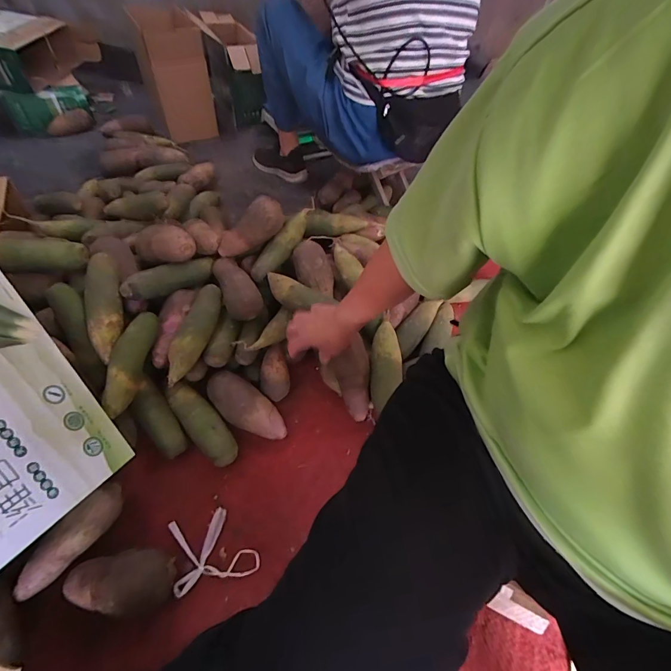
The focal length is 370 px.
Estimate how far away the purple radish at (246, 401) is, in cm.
68.4
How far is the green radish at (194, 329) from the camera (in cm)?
67.7
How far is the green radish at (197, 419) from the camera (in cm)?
67.1
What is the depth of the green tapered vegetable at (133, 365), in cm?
62.5
